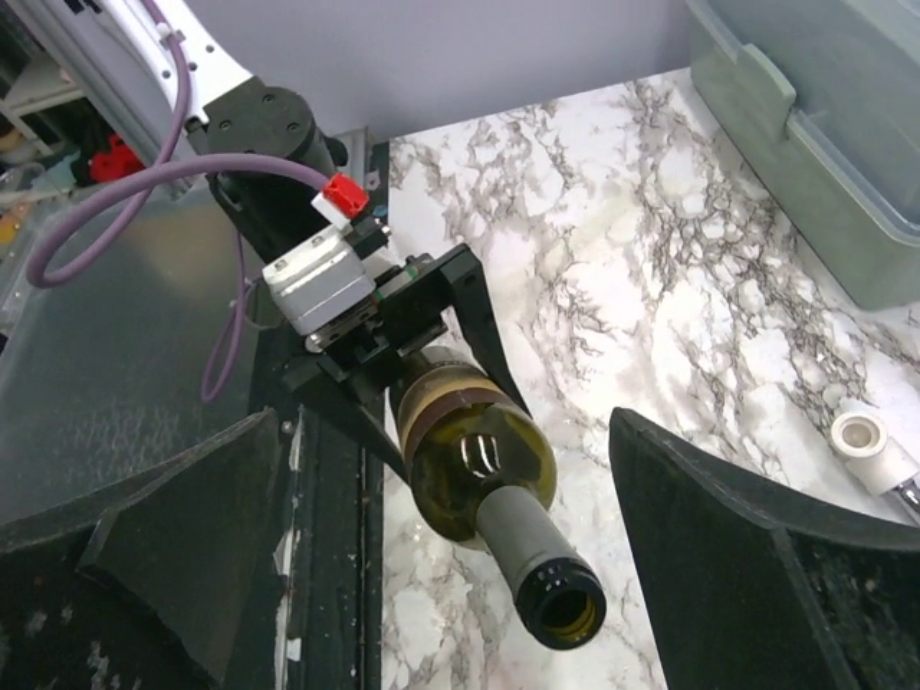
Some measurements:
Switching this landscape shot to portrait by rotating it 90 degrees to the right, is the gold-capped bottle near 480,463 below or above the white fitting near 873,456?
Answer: above
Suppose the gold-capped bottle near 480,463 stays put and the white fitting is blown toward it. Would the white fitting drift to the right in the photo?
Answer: no
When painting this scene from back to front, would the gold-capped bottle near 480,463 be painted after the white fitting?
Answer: yes
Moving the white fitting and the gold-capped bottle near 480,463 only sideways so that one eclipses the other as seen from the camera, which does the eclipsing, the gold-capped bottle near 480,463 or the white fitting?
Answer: the gold-capped bottle
